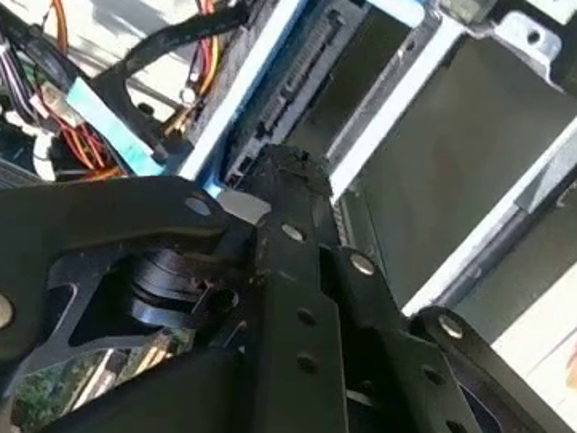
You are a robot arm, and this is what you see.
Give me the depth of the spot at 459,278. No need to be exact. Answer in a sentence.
Looking through the camera, the spot at 459,278 is about 7in away.

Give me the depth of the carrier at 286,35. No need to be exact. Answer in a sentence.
Looking through the camera, the carrier at 286,35 is about 7in away.

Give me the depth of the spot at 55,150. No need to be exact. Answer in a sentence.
Looking through the camera, the spot at 55,150 is about 11in away.

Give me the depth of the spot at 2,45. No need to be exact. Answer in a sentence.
Looking through the camera, the spot at 2,45 is about 9in away.

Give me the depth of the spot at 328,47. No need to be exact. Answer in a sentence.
Looking through the camera, the spot at 328,47 is about 7in away.

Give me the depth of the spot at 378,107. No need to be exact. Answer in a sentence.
Looking through the camera, the spot at 378,107 is about 7in away.

